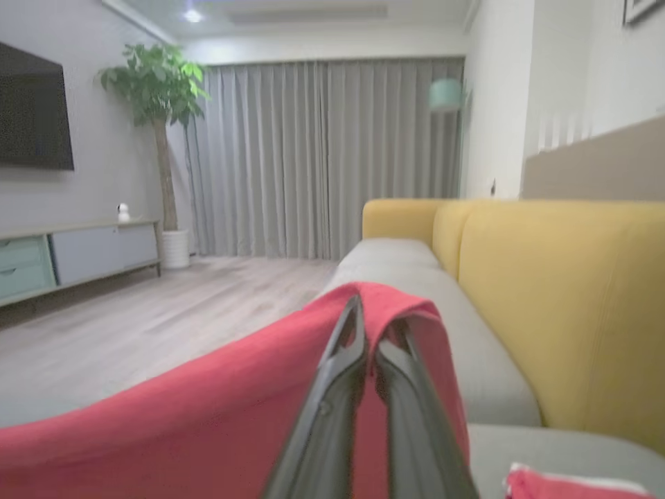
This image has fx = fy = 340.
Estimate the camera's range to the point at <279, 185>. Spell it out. thirteen feet
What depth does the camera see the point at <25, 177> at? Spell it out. eight feet
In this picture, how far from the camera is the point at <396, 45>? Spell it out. twelve feet
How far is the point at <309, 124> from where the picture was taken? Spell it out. twelve feet
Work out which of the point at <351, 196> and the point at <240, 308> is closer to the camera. the point at <240, 308>
